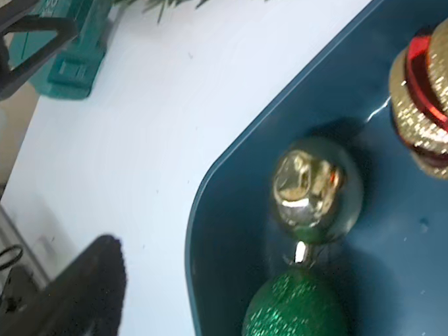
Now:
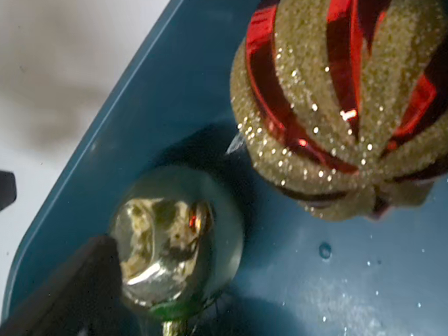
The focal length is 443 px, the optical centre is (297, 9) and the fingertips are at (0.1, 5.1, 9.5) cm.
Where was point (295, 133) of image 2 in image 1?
[437, 111]
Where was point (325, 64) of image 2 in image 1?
out of view
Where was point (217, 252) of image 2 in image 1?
[344, 206]
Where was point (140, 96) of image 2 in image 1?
[309, 85]
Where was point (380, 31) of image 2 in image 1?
out of view
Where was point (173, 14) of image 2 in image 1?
[351, 31]
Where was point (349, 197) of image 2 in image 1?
out of view
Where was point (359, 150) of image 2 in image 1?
out of view
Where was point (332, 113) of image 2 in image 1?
out of view
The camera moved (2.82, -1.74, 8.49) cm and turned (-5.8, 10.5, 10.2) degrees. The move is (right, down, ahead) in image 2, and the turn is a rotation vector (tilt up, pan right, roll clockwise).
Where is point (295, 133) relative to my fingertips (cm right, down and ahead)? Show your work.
Same point in image 1: (437, 111)
Lens distortion: small
Without the rotation = (437, 111) rotated by (5.8, -10.5, -10.2) degrees = (361, 44)
Shift in y = 44 - 133 = -89 px
Pixels from centre = 44 - 9 = 35 px
Depth = (focal length * move down - pixels from centre * move ahead) / shift = (443 * (-1.74) - 35 * 8.49) / (-89) = (-770.82 - 297.15) / (-89) = -1067.97 / (-89) = 12.0 cm
Right of the camera ≈ -0.1 cm
Down from the camera ≈ 3.1 cm
Offset = (right, down, depth) - fingertips = (-0.1, 3.1, 12.0) - (0.1, 5.1, 9.5) = (-0.2, -2.0, 2.5) cm
Between the fingers? no
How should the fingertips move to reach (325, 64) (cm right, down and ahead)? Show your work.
Same point in image 1: out of view, so can't triangulate
Depth ≈ 11.9 cm
Right of the camera = (x - centre x) * depth / focal length = (325 - 297) * 11.9 / 443 = 0.8 cm
Down from the camera = (y - centre y) * depth / focal length = (64 - 9) * 11.9 / 443 = 1.5 cm
Offset = (right, down, depth) - fingertips = (0.8, 1.5, 11.9) - (0.1, 5.1, 9.5) = (0.7, -3.6, 2.4) cm
Between the fingers? no
